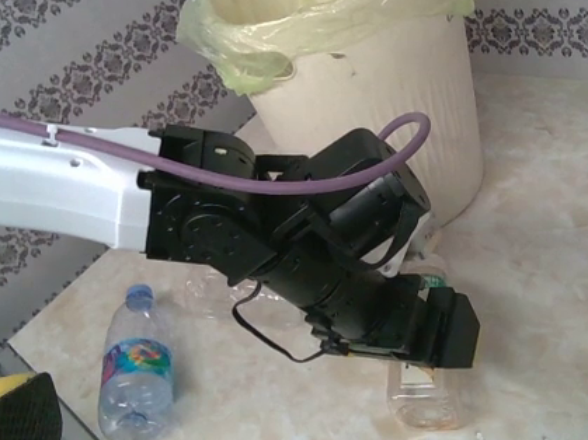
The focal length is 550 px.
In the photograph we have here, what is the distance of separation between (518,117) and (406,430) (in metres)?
0.445

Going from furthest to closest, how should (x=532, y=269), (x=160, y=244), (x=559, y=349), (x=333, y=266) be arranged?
(x=532, y=269) → (x=559, y=349) → (x=333, y=266) → (x=160, y=244)

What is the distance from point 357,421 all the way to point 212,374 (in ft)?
0.581

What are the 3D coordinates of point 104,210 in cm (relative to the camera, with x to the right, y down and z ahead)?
(-10.6, -0.5, 31.7)

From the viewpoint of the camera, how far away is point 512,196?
618 millimetres

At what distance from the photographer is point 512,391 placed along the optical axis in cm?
46.3

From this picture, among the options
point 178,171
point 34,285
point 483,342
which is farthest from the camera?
point 34,285

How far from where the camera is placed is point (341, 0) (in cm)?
43.0

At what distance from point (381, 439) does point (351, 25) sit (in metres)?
0.351

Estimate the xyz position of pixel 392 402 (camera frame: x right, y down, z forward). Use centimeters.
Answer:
(8.1, 15.0, 45.6)

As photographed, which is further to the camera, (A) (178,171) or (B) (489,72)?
(B) (489,72)

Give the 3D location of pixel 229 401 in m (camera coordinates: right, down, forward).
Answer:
(-0.064, 0.183, 0.570)

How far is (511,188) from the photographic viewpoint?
62.7 cm

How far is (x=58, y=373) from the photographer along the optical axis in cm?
70.2

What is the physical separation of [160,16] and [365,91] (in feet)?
1.772

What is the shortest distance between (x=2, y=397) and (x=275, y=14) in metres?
0.633

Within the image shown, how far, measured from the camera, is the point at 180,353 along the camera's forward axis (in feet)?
2.113

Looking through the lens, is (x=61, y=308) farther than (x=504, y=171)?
Yes

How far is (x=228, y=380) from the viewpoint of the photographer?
0.590 metres

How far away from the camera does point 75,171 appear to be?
1.003 ft

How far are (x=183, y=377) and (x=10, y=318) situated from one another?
38.0 centimetres

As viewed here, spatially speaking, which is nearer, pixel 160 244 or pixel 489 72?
pixel 160 244

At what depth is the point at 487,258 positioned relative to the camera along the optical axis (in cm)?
57.1
